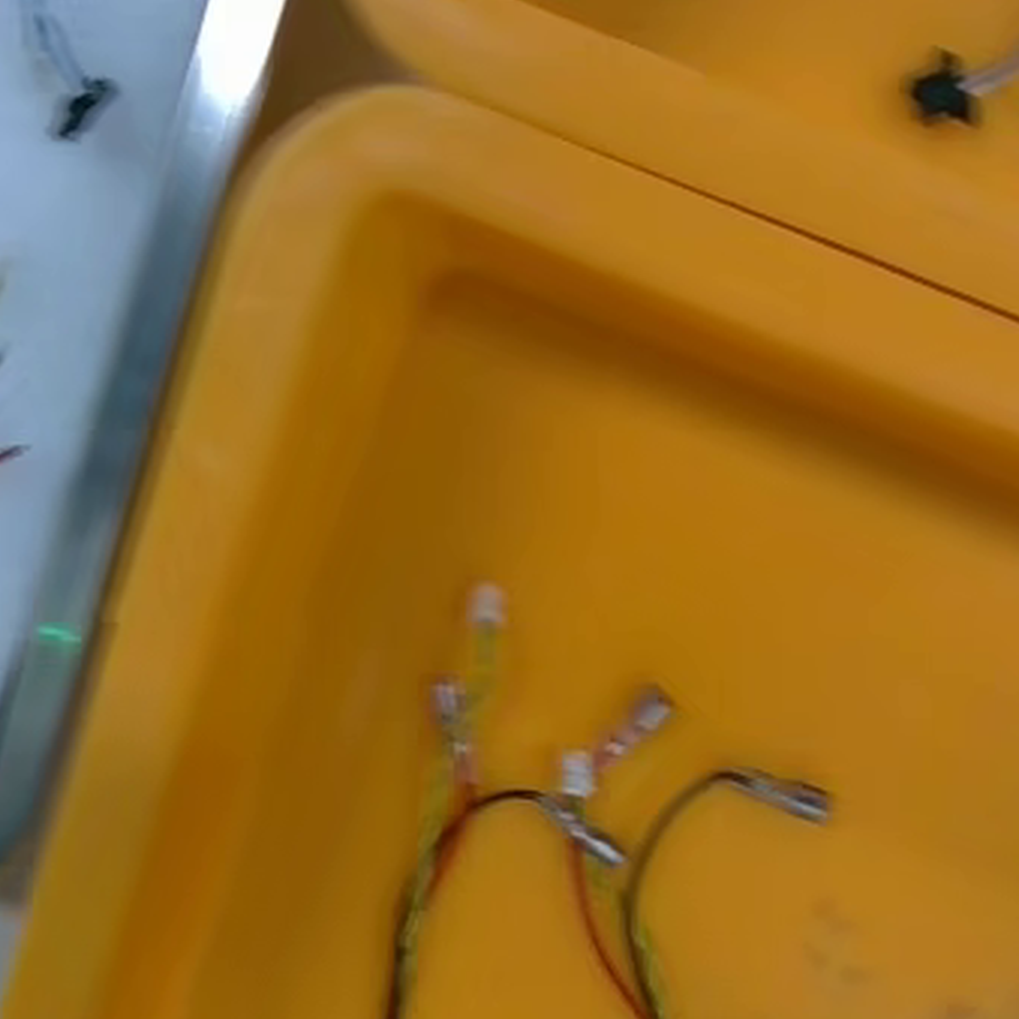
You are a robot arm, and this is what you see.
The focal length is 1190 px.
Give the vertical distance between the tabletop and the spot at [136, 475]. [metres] 0.020 m
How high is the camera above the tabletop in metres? 0.242 m
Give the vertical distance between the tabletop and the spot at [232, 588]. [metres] 0.061 m
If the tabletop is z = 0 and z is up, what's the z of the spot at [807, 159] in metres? 0.061 m
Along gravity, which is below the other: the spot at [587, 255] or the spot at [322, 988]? the spot at [322, 988]
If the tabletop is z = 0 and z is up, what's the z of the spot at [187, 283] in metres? 0.022 m
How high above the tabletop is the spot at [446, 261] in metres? 0.000 m
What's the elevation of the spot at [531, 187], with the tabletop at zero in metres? 0.062 m
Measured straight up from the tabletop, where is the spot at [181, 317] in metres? 0.021 m
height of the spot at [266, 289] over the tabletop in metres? 0.062 m
